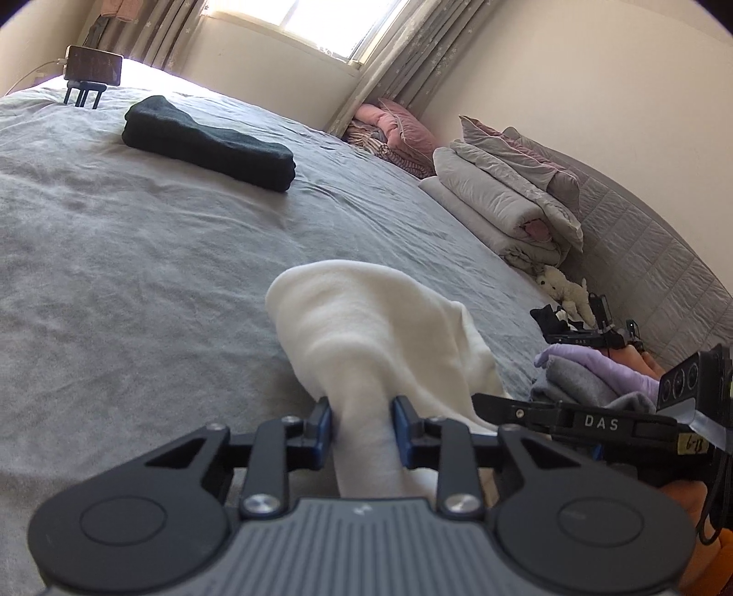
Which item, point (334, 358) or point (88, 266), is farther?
point (88, 266)

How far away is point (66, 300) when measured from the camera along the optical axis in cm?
14.9

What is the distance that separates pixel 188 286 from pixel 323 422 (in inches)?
6.54

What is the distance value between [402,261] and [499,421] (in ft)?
1.140

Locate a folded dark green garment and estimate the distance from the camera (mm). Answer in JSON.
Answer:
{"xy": [211, 142], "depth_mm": 383}

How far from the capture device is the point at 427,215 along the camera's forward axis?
0.986 m

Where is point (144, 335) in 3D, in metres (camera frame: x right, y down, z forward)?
(-0.126, 0.007, 0.171)

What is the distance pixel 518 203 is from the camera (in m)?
1.112

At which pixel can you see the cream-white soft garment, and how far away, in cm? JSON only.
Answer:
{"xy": [366, 321], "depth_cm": 16.5}

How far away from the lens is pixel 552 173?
111.2cm

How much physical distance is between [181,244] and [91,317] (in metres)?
0.119

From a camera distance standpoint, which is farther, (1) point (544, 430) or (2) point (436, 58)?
(2) point (436, 58)

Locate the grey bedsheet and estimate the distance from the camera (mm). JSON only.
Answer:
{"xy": [114, 256], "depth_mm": 200}

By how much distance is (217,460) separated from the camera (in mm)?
77

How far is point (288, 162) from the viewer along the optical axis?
0.441 meters

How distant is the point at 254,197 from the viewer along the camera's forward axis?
400 millimetres

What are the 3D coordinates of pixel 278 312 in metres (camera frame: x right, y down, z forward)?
(-0.044, -0.006, 0.179)

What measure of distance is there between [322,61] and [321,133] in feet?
3.918

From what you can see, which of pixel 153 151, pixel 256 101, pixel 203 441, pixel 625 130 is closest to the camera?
pixel 203 441

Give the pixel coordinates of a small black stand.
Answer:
(93, 87)

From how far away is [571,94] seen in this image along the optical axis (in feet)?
4.775
